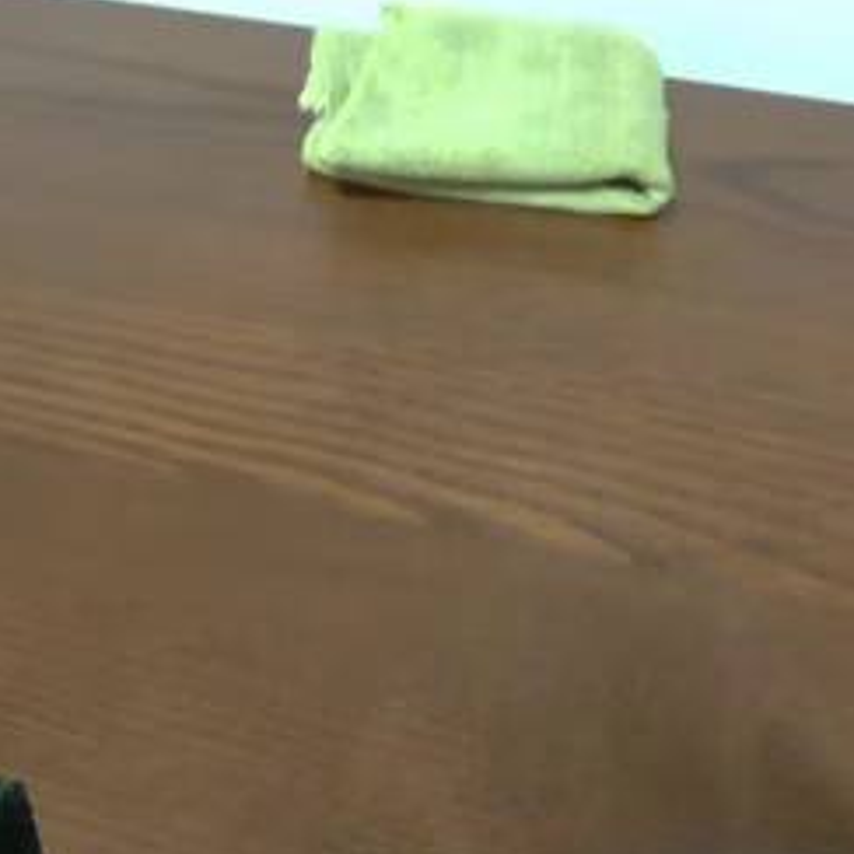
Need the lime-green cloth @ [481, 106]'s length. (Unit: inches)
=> Around 6.2in
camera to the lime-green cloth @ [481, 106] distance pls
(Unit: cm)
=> Around 47.3cm
